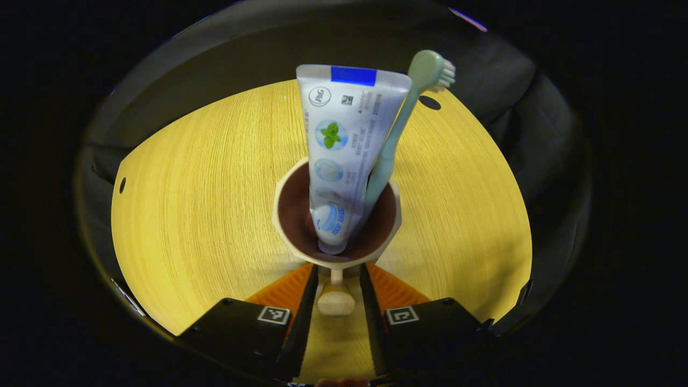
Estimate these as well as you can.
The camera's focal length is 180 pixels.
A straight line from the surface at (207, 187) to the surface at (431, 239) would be 33.2 centimeters long.
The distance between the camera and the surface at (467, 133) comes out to 27.2 centimeters.
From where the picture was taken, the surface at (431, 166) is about 23.5 centimeters away.
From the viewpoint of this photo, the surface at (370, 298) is 8.3 centimeters away.
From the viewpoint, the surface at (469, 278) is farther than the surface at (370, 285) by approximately 7.9 centimeters.
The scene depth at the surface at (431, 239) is 19.4 centimeters.
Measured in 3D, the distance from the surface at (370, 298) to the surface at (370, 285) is 1.5 centimeters.
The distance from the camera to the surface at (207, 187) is 19.8 centimeters.
